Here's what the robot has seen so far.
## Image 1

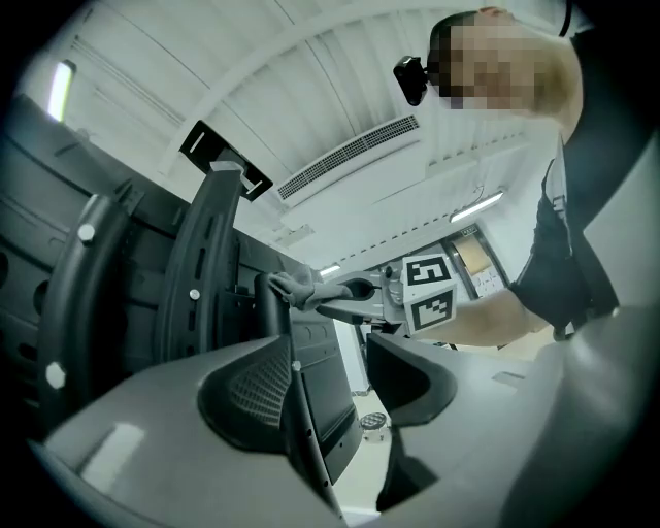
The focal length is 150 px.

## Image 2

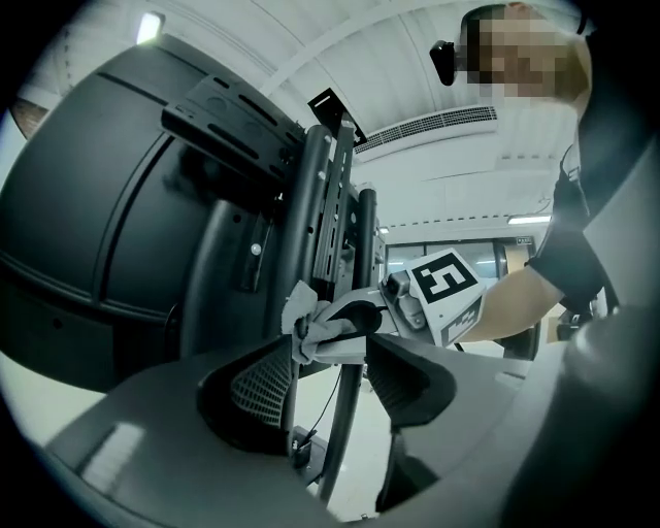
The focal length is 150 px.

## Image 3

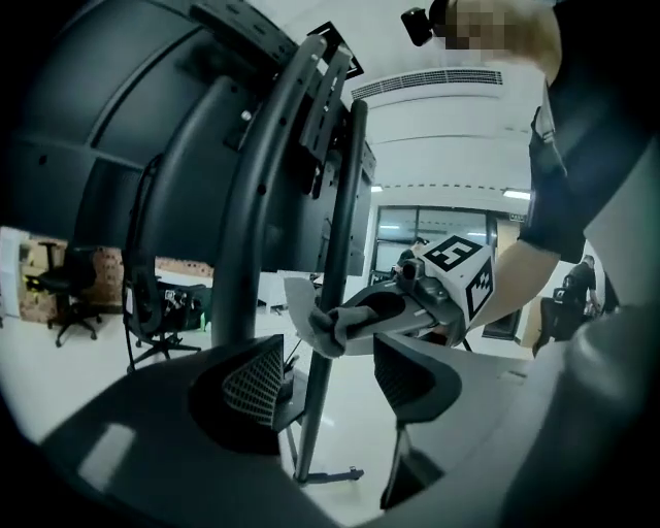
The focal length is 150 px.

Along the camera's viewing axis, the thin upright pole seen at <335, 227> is 0.32 m out.
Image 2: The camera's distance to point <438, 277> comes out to 0.14 m.
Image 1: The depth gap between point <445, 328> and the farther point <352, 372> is 2.67 m.
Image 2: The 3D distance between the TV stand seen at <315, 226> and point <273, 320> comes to 0.13 m.
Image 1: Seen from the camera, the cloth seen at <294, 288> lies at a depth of 0.20 m.
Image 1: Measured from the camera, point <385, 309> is 0.19 m away.
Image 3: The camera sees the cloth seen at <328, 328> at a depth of 0.13 m.
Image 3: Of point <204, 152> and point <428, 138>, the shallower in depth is point <204, 152>.
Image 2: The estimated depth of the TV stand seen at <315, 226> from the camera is 0.20 m.
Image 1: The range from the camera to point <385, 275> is 0.22 m.
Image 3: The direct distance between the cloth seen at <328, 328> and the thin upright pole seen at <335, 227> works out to 0.24 m.
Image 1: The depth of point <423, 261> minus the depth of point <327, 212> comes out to -1.52 m.
